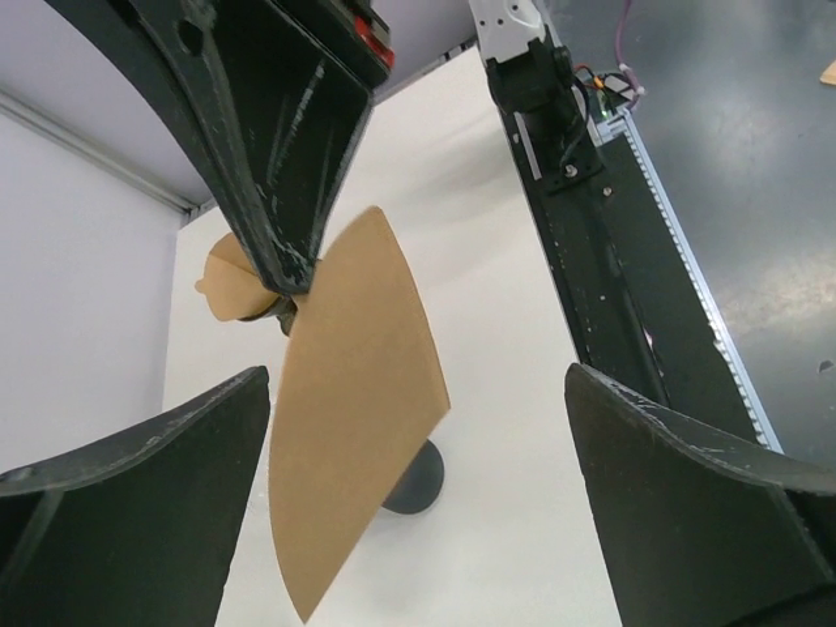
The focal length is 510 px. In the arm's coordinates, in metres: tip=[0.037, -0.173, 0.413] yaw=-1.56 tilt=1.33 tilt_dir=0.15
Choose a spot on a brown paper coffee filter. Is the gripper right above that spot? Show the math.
Brown paper coffee filter: pixel (363, 399)
Where the gripper would land: (639, 488)
Offset right in the image ≈ -0.033 m
Offset up in the image ≈ 0.002 m
Image right, in the arm's axes = (cos(yaw), sin(yaw)) = (cos(-1.56), sin(-1.56)) = (0.011, -1.000)
Image up, in the arm's axes = (-sin(yaw), cos(yaw)) = (1.000, 0.011)
Move = offset right · image right + offset up · image up = -0.033 · (0.011, -1.000) + 0.002 · (1.000, 0.011) = (0.002, 0.033) m
Target = tip + move = (0.037, -0.173) + (0.002, 0.033) = (0.039, -0.140) m
Distance to move = √(0.002² + 0.033²) = 0.033 m
Lined up (within 0.02 m)? 0.033 ≥ 0.02, so no
